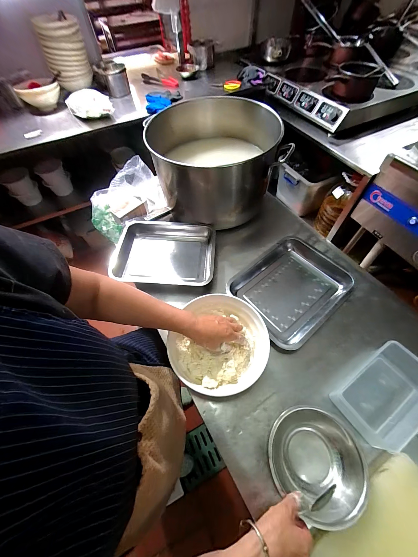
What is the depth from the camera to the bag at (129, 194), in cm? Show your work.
Opposite edges: (96, 229), (156, 176)
Physical size across the view: about 27.0 cm
Apparent size = sqrt((156 - 96)^2 + (229 - 176)^2) = 80 px
Focal length: about 220 px
Depth = focal length * physical size / apparent size = 220 * 27.0 / 80 = 74.2 cm
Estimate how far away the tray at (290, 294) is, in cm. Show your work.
Opposite edges: (342, 268), (270, 340)
Physical size across the view: about 28.4 cm
Apparent size = sqrt((342 - 270)^2 + (340 - 268)^2) = 102 px
Depth = focal length * physical size / apparent size = 220 * 28.4 / 102 = 61.3 cm
